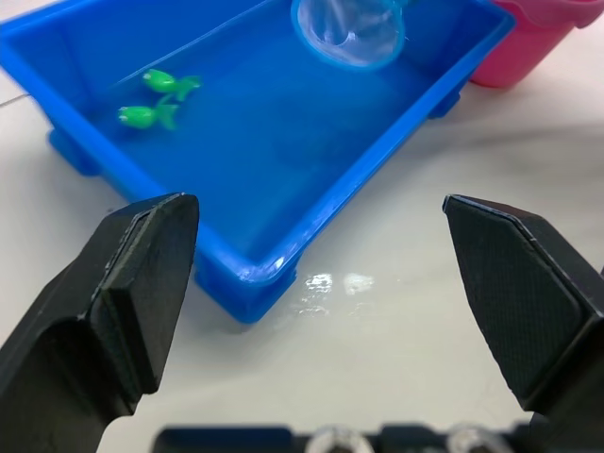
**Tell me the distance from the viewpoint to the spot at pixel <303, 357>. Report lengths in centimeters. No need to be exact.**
22

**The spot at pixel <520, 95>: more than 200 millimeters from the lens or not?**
yes

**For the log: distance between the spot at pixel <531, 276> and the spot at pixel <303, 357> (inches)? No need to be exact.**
7

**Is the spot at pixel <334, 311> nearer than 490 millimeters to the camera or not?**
yes

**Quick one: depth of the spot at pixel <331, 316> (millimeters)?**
232

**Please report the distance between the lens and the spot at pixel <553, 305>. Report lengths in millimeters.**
60

